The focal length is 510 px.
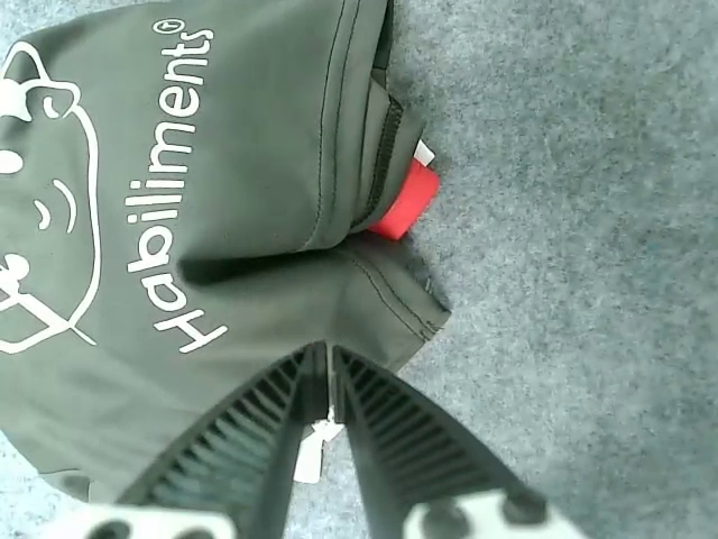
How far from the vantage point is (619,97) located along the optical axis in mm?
235

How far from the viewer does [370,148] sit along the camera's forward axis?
0.676 feet

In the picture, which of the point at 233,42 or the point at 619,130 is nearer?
the point at 233,42

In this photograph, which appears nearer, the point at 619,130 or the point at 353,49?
the point at 353,49

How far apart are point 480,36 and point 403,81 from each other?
0.041 m

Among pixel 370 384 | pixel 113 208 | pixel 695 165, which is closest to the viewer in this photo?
pixel 370 384

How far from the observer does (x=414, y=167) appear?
0.226 metres

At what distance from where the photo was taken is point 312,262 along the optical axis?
197 millimetres

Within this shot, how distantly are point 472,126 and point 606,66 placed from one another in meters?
0.065

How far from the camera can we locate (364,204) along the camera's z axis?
0.204 meters

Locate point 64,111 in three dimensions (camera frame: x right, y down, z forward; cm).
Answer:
(-11.1, -6.0, 19.3)

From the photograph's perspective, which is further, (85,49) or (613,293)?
(613,293)

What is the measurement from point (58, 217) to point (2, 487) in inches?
8.49

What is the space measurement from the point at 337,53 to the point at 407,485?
0.176m

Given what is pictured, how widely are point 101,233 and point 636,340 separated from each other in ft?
0.784

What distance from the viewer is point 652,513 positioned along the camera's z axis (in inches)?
9.94

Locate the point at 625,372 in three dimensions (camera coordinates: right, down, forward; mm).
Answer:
(131, 49, 248)

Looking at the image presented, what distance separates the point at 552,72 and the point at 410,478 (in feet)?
0.705

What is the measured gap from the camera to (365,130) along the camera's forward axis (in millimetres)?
206

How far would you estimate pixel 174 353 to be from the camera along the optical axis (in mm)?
181

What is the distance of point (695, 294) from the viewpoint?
9.43 inches

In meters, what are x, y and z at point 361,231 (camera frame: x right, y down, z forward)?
(0.002, -0.018, 0.229)

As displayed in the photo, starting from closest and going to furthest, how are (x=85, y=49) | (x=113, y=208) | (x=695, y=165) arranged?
(x=113, y=208), (x=85, y=49), (x=695, y=165)
